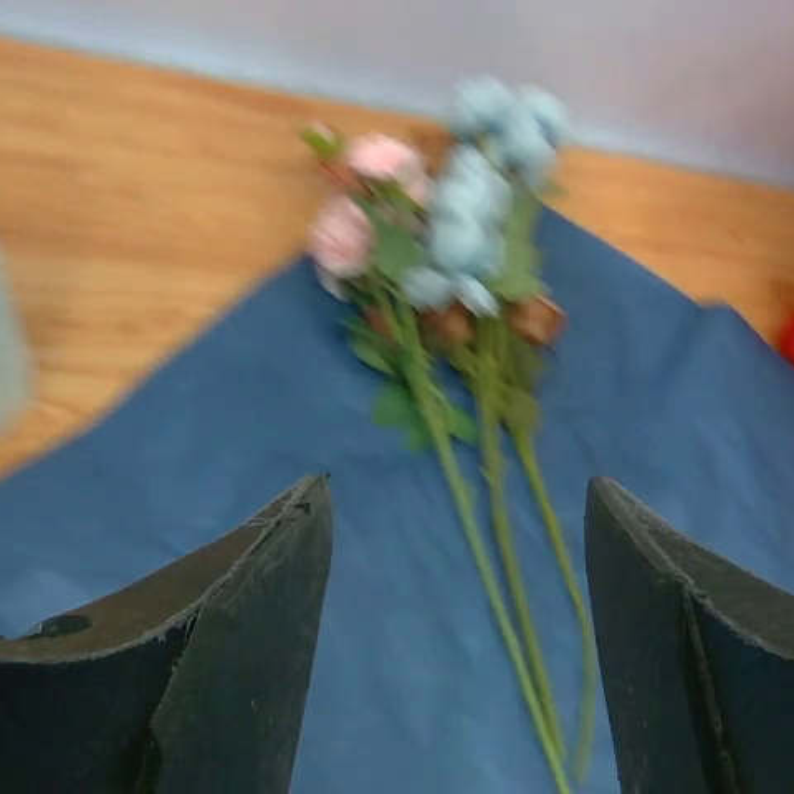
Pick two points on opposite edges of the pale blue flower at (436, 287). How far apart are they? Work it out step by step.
Actual size ≈ 3.8 cm
Endpoints: (401, 287), (457, 287)
Size in pixels = 457 - 401 = 56 px
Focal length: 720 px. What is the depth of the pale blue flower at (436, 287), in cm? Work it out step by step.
Distance = focal length × actual size / size in pixels = 720 × 3.8 / 56 = 48.9 cm
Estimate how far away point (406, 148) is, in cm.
51.6
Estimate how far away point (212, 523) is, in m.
0.405
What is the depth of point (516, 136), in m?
0.542
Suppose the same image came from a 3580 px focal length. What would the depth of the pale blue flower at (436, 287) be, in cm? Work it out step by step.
Distance = focal length × actual size / size in pixels = 3580 × 3.8 / 56 = 242.9 cm
